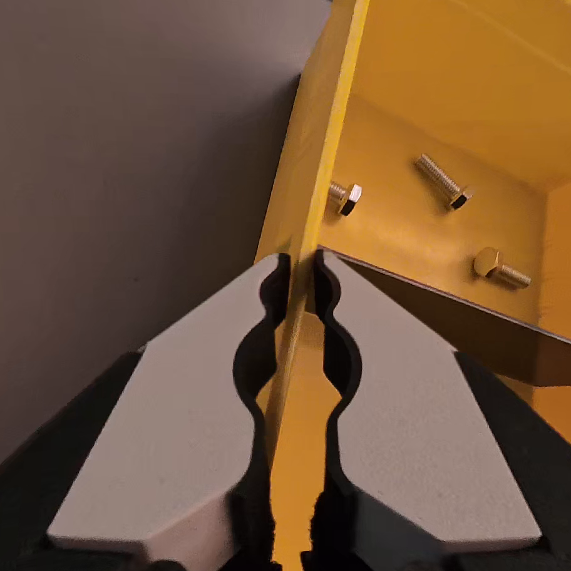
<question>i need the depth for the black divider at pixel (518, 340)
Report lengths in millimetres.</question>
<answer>218 millimetres</answer>
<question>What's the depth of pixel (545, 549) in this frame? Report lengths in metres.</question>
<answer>0.061 metres</answer>
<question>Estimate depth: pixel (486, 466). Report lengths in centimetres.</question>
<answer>7.1 centimetres</answer>
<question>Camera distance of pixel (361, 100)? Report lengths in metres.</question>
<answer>0.287 metres</answer>
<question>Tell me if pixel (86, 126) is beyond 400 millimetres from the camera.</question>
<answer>no</answer>
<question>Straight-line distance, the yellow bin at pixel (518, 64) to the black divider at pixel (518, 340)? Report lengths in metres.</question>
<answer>0.139 metres</answer>
